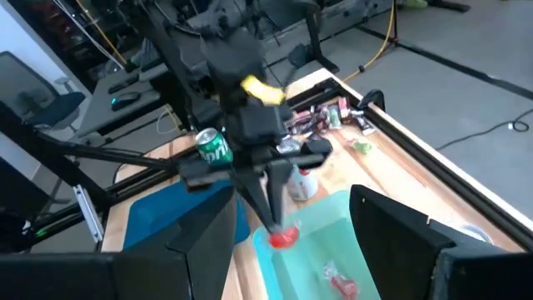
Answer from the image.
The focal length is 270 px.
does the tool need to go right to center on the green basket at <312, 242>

Yep

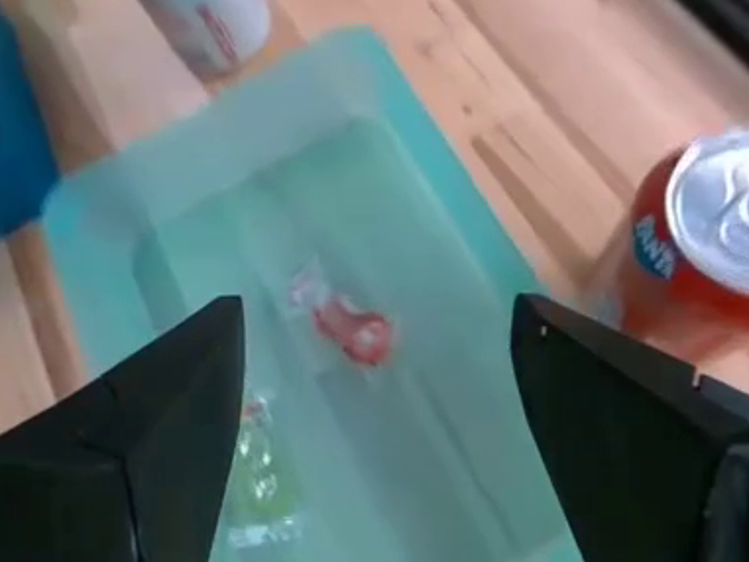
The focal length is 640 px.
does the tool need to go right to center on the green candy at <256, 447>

Nope

